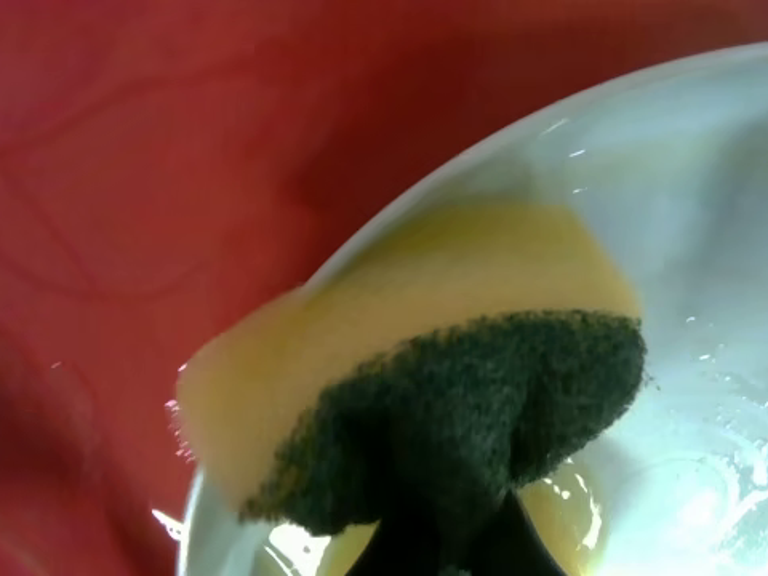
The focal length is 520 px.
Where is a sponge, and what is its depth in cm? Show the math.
Position in the image: (412, 384)
Opposite edges: (345, 271), (500, 502)
Size in pixels = sqrt((500 - 345)^2 + (502 - 271)^2) = 278 px
True size: about 4.3 cm
Distance from the camera = focal length * true size / size in pixels = 520 * 4.3 / 278 = 8.0 cm
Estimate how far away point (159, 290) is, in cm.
8.5
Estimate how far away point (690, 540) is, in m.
0.115
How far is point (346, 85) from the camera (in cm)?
7.8
